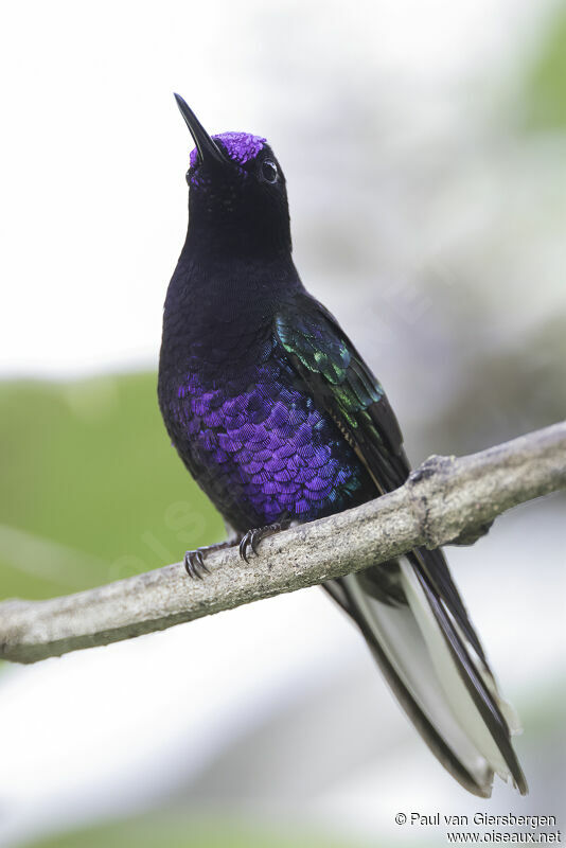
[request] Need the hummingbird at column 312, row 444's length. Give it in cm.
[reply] 11.8 cm
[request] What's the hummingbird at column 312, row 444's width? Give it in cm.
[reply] 4.0 cm
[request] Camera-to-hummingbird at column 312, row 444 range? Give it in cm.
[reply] 20.4 cm
